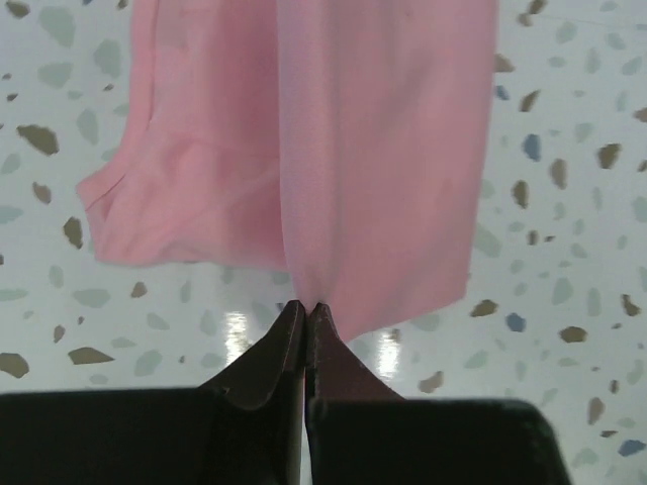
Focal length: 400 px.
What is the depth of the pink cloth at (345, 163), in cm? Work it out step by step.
Actual size ≈ 22.9 cm
Opposite edges: (120, 147), (480, 174)
Size in the image = √((480 - 120)² + (174 - 147)²) = 361 px
Distance = focal length · actual size / size in the image = 400 · 22.9 / 361 = 25.4 cm
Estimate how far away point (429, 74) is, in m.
0.247
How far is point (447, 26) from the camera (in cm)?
24.7
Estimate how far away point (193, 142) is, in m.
0.235
